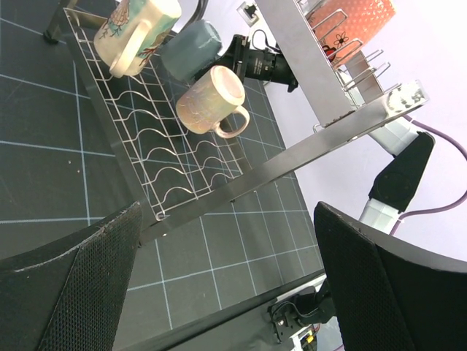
Reading the camera's view from left to right, is the gripper reached after the patterned cream mug at 135,33?
=> Yes.
If a strip of tape covers one side edge of the picture far enough to hide the pale pink mug at 211,99 but not the patterned cream mug at 135,33, which edge is it on: left or right?
=> Right.
